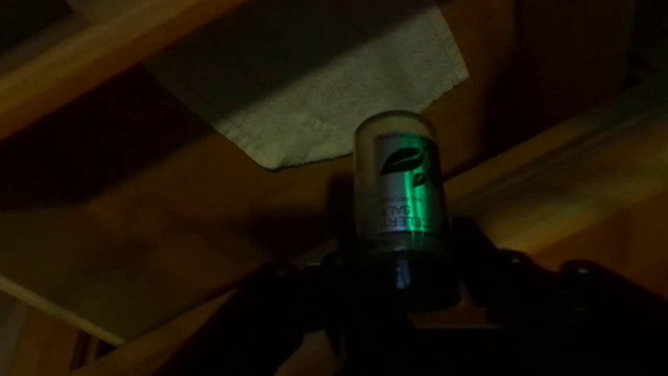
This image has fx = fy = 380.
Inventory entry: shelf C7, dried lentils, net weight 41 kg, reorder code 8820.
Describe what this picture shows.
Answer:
In a dimly lit scene, a dark gripper is at a small upside-down jar labelled celery salt, with a pale cloth or paper towel and wooden surfaces behind it.
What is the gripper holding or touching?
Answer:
It appears to be holding a small labelled jar of celery salt with a dark lid.
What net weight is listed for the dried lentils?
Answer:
The listed net weight is 41 kg.
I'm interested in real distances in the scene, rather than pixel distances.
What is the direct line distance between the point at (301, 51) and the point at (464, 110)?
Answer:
201 millimeters.
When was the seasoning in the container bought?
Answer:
The photo doesn't show when it was bought, so I can't tell.
